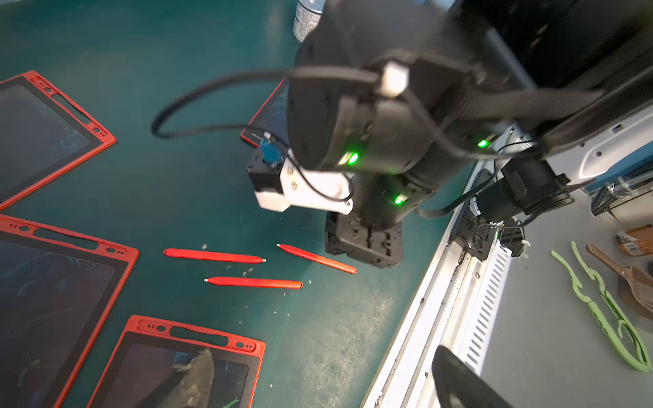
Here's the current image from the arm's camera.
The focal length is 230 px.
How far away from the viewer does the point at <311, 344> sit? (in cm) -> 27.2
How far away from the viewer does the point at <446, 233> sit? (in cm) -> 39.3
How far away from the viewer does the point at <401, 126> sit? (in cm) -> 9.4
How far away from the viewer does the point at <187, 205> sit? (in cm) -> 29.0
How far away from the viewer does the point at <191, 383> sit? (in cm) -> 7.5
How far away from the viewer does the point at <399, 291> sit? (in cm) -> 32.9
